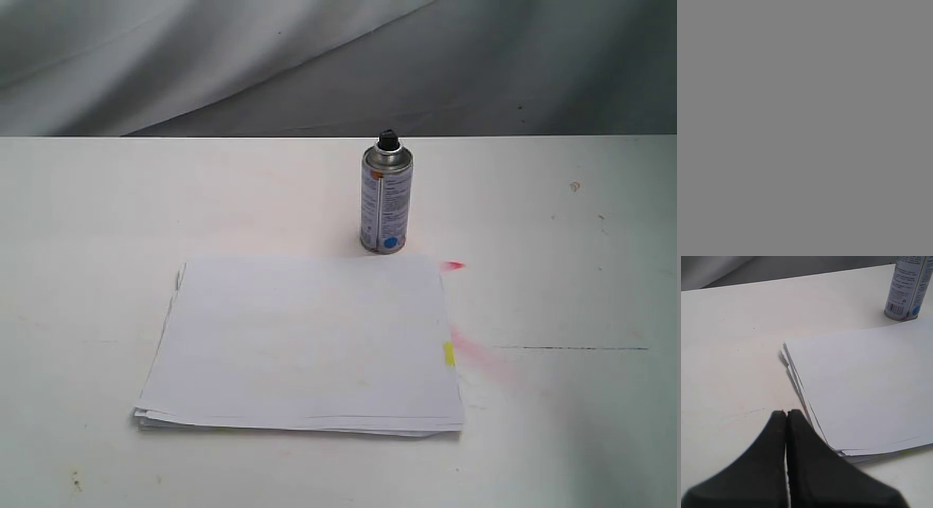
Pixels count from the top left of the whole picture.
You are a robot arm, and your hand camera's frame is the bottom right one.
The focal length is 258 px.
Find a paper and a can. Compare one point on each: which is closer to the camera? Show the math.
Paper: pixel (874, 387), depth ≈ 34.4 cm
Can: pixel (909, 287), depth ≈ 44.3 cm
Compare the depths: 34.4 < 44.3
Closer to the camera: paper
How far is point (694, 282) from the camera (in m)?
0.841
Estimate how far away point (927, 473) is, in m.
0.261
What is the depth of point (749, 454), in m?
0.078
